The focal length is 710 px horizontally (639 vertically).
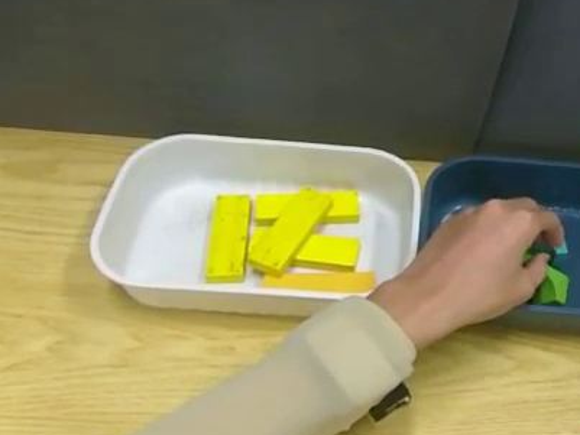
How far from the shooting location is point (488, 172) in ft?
1.989

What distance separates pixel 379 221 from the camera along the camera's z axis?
646 millimetres

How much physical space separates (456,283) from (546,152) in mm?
262

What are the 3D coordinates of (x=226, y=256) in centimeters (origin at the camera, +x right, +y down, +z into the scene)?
(-4.9, 3.4, 62.1)

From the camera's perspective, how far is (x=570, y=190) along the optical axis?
0.610m

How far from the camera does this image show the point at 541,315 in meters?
0.563

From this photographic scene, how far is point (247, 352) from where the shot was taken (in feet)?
1.914

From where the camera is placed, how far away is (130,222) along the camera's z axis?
64.3 centimetres

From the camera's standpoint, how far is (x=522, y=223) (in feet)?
1.521

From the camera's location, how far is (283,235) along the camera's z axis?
0.607m

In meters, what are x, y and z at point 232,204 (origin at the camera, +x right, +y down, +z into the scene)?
(-0.048, -0.013, 0.653)

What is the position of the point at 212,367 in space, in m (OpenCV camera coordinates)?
(-0.054, 0.124, 0.578)

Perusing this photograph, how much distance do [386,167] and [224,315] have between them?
198 mm

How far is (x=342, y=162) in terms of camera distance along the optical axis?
2.138 ft
